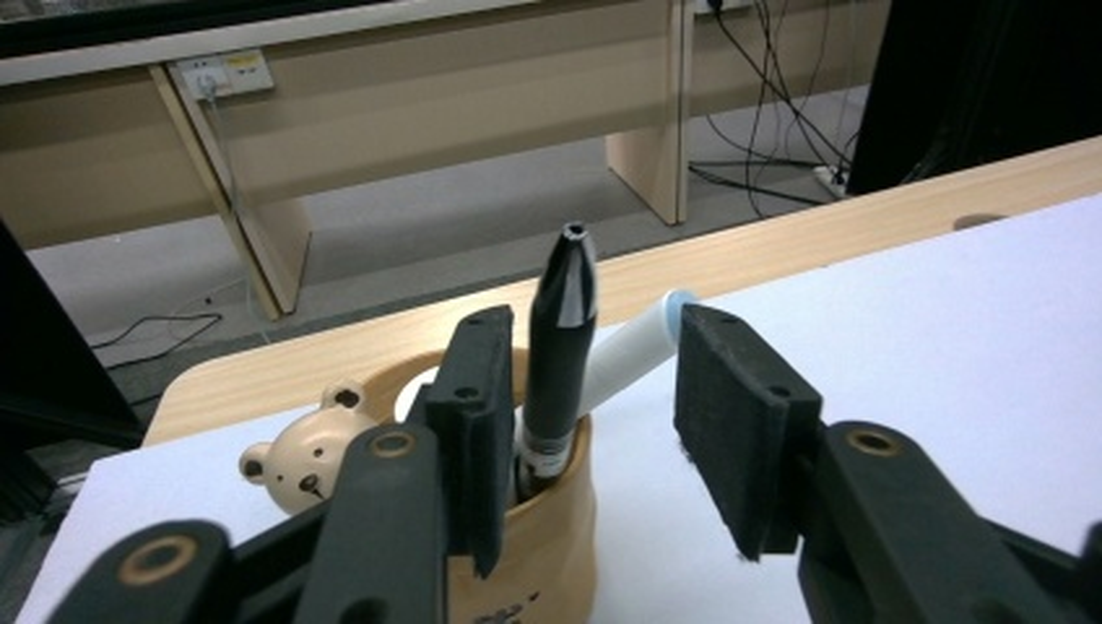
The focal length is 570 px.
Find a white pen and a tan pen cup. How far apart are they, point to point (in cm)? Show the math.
White pen: pixel (630, 349), depth ≈ 13.2 cm
Tan pen cup: pixel (547, 547), depth ≈ 14.6 cm
Difference in the image plane ≈ 5.6 cm
Depth difference = 14.6 - 13.2 = 1.4 cm
Total distance = √(difference in the image plane² + depth difference²) = √(5.6² + 1.4²) = 5.8 cm
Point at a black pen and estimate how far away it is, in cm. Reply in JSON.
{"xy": [560, 341], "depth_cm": 9.1}
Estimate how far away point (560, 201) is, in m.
2.03
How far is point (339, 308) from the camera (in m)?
1.61
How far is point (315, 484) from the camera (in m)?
0.12
